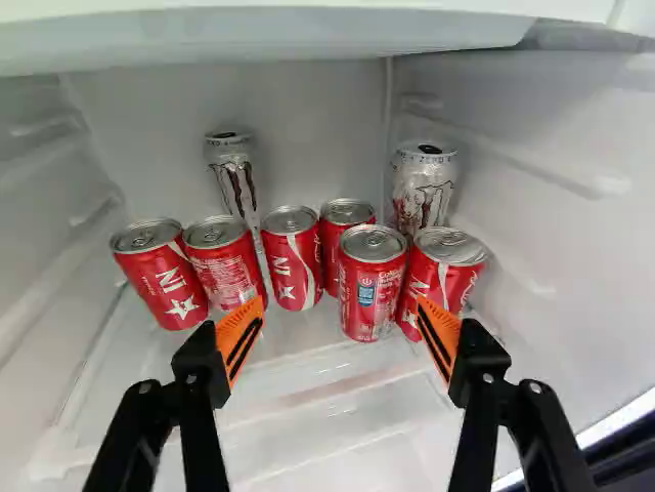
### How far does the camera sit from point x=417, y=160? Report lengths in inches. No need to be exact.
9in

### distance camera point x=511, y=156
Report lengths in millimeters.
196mm

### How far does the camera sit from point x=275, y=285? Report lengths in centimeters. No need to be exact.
25cm

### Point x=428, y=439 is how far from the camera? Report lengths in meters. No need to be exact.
0.34m

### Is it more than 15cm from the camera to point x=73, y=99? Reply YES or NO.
YES

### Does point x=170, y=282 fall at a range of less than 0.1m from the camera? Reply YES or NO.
NO

